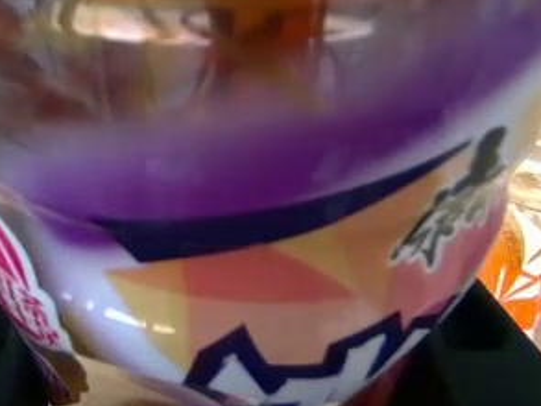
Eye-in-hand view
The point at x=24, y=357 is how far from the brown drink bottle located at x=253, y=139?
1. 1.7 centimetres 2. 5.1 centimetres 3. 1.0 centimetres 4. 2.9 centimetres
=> 2
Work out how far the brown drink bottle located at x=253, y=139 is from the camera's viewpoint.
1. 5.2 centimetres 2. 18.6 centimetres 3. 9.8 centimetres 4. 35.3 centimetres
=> 1
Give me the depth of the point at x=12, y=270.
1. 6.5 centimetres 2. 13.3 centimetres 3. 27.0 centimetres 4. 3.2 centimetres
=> 1
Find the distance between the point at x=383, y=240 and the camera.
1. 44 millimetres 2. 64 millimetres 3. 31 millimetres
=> 2
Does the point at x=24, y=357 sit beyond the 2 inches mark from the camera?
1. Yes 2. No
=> 1
